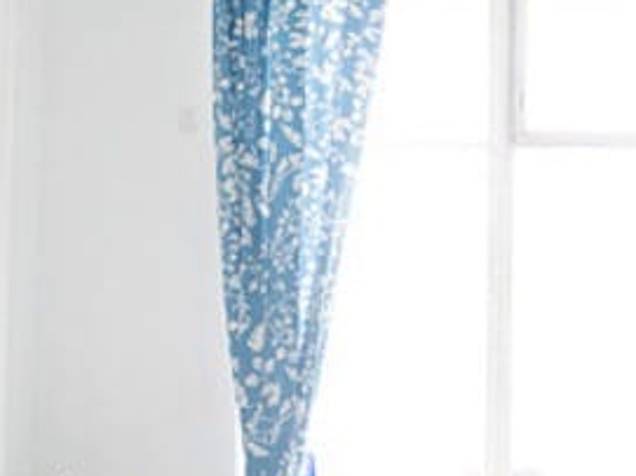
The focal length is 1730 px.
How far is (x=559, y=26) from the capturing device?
196 inches

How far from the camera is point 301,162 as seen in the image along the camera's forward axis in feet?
14.8

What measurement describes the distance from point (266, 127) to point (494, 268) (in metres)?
0.83

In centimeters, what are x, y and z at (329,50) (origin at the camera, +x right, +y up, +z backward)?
(3, 49, -462)

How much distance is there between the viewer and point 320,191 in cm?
456

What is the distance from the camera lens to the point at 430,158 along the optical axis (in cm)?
498

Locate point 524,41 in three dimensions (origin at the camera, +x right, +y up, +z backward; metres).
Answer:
(0.59, 0.56, -4.97)

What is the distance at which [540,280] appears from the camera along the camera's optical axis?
16.1 feet

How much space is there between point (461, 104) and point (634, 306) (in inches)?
30.0

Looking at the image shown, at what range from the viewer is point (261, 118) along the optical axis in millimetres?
4525

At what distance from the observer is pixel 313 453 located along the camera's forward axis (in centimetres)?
476

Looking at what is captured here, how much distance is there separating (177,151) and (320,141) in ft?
1.29

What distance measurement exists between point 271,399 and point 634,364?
1105 mm

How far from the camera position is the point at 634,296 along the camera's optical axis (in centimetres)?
490

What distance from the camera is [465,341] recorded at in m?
4.92

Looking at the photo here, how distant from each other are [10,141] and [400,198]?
1.14 m

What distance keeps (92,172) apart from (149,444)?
0.75 meters

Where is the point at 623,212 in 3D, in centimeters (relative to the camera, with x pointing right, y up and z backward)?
(87, 7, -492)
